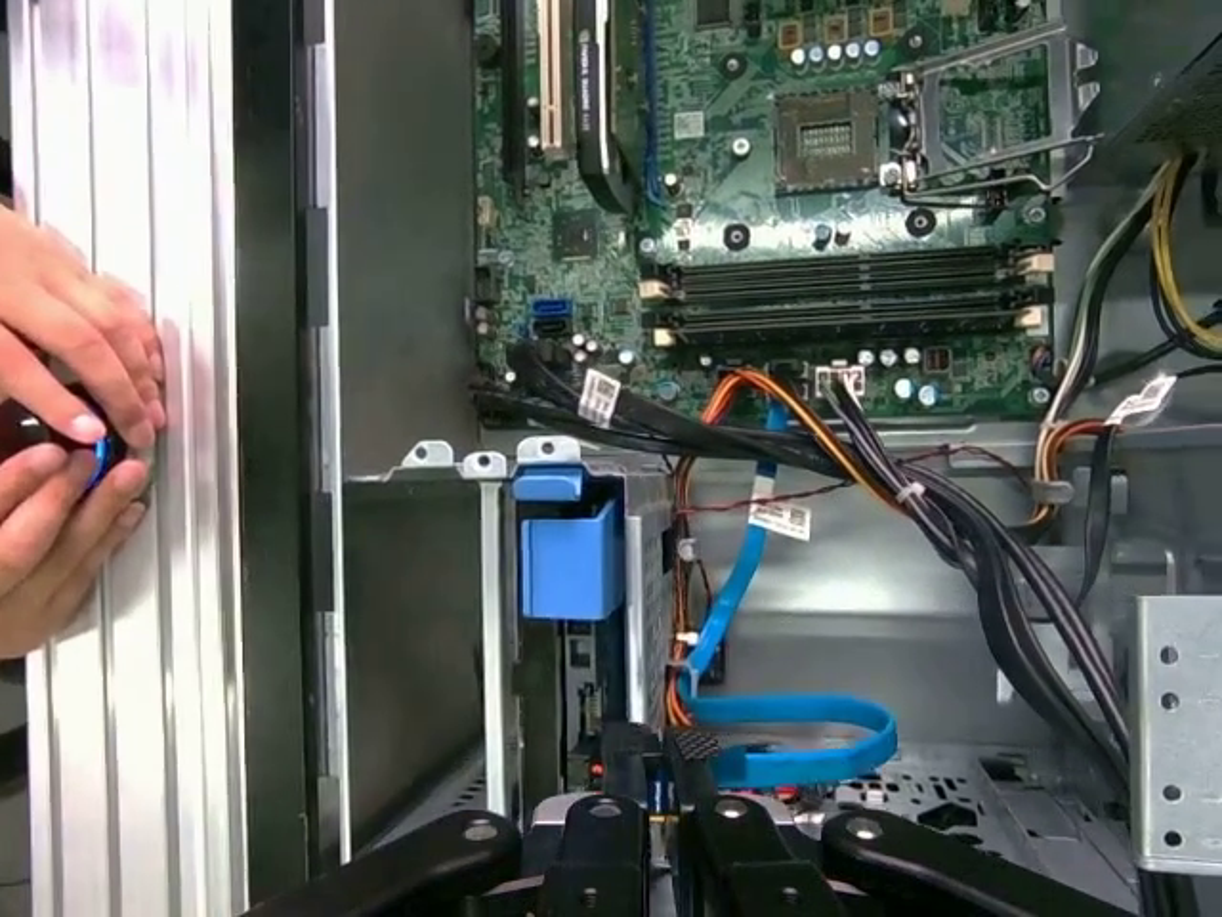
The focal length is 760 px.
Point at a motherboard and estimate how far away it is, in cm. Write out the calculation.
Pixel: (799, 190)
Endpoints: (478, 211), (1056, 211)
Size in the image = 1056 - 478 = 578 px
Real size ≈ 24.5 cm
Depth = focal length · real size / size in the image = 760 · 24.5 / 578 = 32.2 cm
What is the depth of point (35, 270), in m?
0.379
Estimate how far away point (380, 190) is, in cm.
26.5
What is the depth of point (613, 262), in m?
0.340
